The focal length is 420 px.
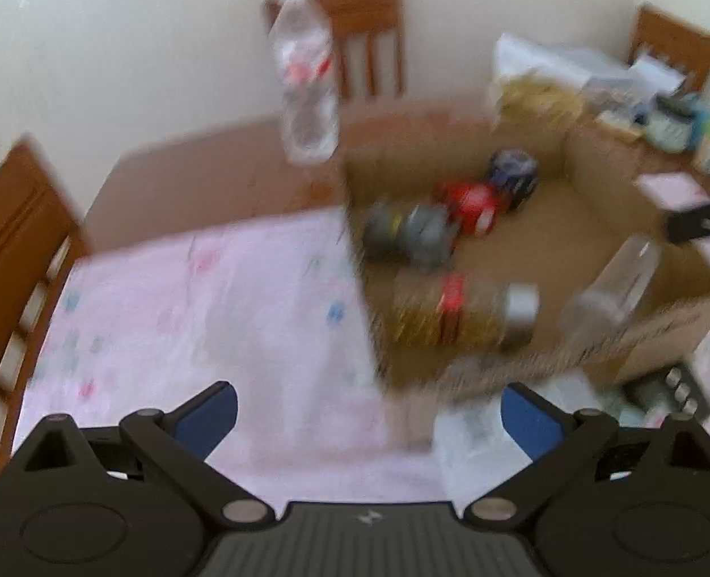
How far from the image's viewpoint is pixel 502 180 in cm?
35.9

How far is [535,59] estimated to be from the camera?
45.1cm

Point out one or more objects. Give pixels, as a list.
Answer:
- box (675, 303)

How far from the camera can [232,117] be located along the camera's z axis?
1205 millimetres

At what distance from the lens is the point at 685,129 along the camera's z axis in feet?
1.421

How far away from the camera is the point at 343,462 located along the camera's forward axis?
0.803ft

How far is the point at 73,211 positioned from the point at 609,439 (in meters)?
0.628

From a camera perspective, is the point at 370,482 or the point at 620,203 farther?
the point at 620,203

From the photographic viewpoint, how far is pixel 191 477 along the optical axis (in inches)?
2.66

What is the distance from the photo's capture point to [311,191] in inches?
17.96

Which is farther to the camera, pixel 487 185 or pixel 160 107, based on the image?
pixel 160 107

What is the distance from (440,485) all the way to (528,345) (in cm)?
11.3

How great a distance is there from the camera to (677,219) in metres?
0.155

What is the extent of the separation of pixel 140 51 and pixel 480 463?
51.94 inches

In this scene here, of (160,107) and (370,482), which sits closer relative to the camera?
(370,482)

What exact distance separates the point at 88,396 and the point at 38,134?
1.303 m

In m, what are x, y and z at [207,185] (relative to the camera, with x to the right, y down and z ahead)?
(-0.185, -0.128, 0.495)

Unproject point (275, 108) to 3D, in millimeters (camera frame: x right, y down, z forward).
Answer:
(-251, -557, 1214)
